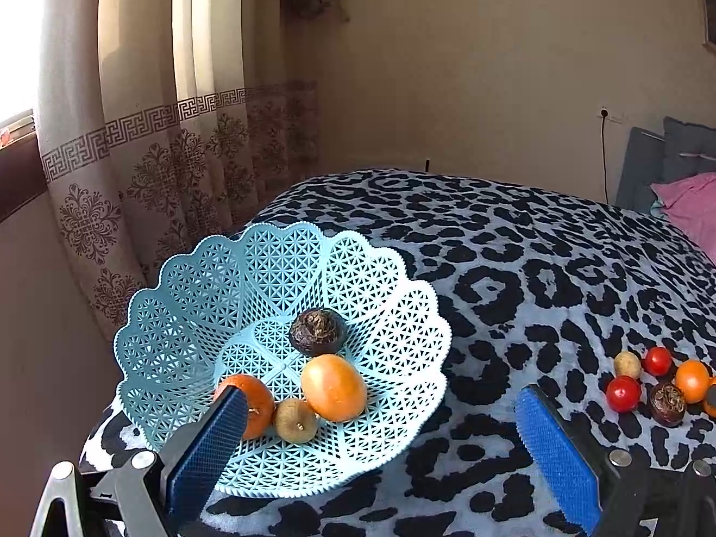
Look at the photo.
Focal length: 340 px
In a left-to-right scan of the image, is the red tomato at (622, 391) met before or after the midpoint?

After.

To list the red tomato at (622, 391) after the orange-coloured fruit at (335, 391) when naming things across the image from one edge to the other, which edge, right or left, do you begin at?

Left.

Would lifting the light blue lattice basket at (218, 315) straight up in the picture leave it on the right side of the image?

No.

